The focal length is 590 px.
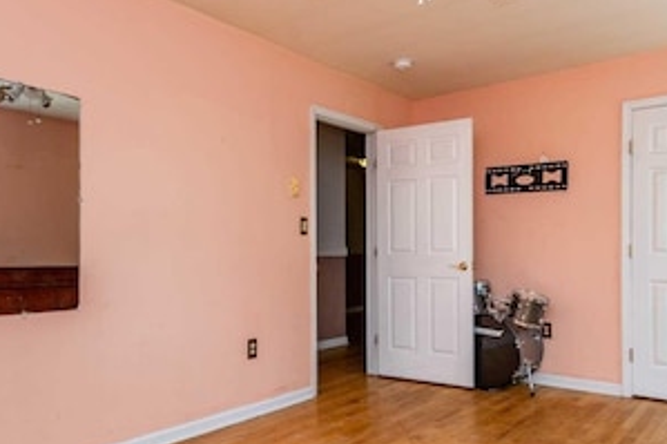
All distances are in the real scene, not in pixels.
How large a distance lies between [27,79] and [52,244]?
2.43ft

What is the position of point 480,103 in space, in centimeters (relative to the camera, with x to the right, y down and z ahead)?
(120, -95, 484)

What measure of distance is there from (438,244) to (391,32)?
160 centimetres

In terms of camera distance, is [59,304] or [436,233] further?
[436,233]

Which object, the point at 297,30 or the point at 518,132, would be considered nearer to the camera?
the point at 297,30

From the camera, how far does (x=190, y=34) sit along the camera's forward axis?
11.0ft

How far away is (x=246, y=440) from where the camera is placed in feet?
10.3

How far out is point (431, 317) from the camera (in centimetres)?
444

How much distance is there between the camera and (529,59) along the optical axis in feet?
13.7

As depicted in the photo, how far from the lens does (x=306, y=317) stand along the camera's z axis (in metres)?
4.08

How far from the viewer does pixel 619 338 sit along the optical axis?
410 centimetres

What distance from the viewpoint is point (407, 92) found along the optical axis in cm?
503

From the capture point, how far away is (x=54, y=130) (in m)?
2.71

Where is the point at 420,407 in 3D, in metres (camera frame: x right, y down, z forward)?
(0.57, 1.22, 3.78)

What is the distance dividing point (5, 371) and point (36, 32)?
1505 mm

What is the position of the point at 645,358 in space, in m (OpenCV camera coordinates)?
(2.15, 0.95, 4.01)

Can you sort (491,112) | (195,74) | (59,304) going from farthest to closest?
(491,112)
(195,74)
(59,304)

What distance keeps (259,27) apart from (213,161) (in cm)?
88

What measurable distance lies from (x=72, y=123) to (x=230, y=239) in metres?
1.15

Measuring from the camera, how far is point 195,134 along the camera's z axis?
3.35 metres

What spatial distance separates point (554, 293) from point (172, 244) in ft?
9.31

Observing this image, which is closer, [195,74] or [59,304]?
[59,304]

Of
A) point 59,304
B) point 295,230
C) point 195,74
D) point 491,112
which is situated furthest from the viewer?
point 491,112
